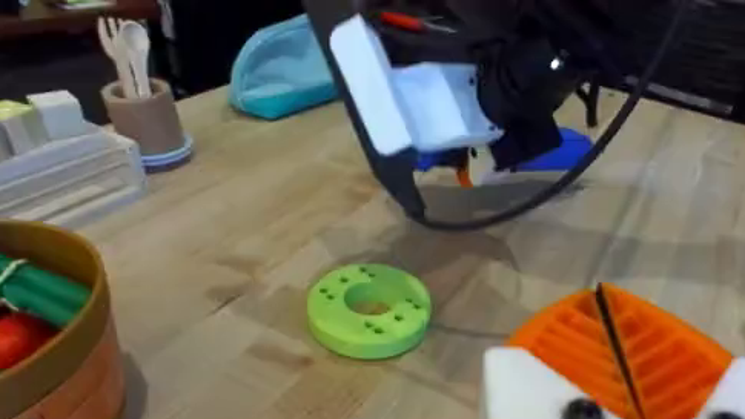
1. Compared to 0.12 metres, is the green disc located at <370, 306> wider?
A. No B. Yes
A
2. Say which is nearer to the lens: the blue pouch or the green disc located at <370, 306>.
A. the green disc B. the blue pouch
A
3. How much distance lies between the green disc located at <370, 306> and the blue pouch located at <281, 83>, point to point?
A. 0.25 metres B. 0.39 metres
B
